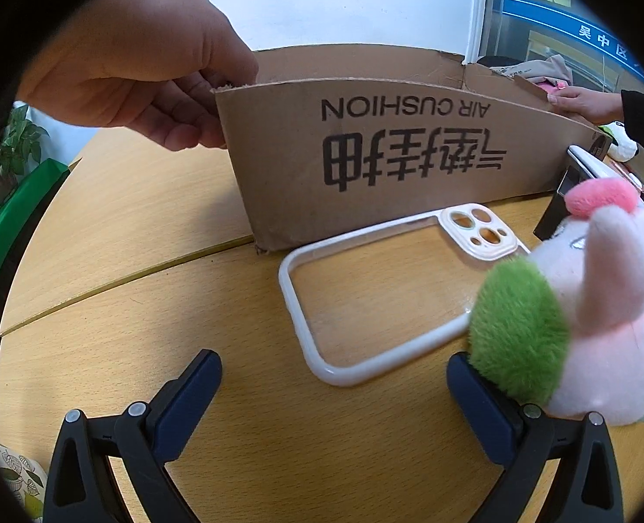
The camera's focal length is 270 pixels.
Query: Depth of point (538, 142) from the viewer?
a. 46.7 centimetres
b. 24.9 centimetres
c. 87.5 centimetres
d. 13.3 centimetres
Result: d. 13.3 centimetres
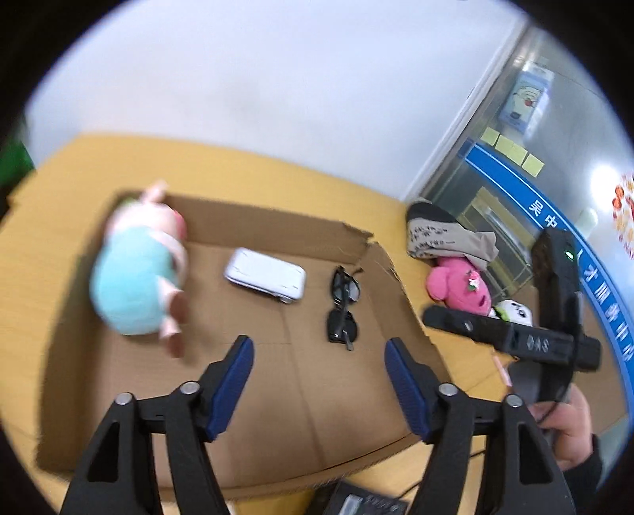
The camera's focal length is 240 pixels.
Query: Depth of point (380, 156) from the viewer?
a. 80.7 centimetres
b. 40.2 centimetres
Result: a. 80.7 centimetres
